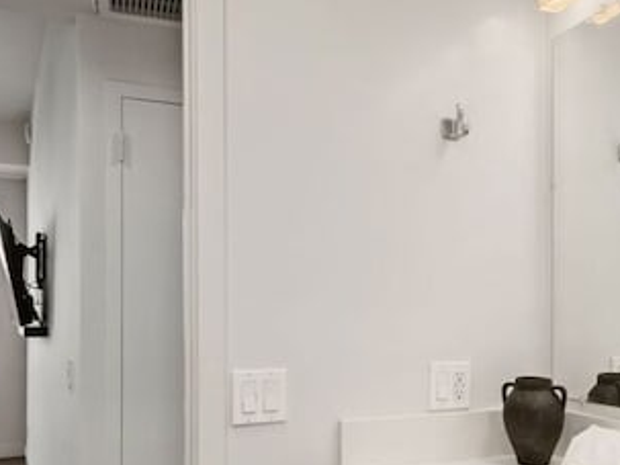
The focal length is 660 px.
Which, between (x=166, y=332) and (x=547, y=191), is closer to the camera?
(x=547, y=191)

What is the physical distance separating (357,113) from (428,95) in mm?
217

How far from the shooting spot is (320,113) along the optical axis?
5.43 ft

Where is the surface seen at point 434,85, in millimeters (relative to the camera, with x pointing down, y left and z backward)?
(-388, -338, -1769)

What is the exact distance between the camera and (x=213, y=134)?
1.57m

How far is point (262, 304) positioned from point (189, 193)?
0.30m

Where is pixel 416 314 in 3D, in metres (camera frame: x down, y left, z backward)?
(0.21, -0.28, -1.68)

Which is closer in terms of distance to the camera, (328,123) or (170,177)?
(328,123)

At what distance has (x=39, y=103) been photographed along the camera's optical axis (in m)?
4.44

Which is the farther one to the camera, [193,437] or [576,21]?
[576,21]

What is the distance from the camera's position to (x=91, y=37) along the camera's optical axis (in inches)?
99.6

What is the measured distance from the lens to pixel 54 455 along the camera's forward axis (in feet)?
11.3

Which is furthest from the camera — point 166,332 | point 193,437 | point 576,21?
point 166,332

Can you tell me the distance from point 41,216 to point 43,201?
16 centimetres

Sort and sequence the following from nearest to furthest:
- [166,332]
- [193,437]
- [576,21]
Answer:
[193,437] < [576,21] < [166,332]

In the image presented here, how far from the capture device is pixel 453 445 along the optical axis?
1657mm

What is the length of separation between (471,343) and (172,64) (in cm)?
159

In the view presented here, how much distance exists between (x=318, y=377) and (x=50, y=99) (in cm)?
269

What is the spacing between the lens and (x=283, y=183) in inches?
63.3

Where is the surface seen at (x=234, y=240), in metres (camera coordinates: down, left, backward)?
(0.02, 0.17, -1.55)

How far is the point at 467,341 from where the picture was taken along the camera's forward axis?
1.73 meters

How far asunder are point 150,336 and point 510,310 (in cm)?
135

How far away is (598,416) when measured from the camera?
1.61 m
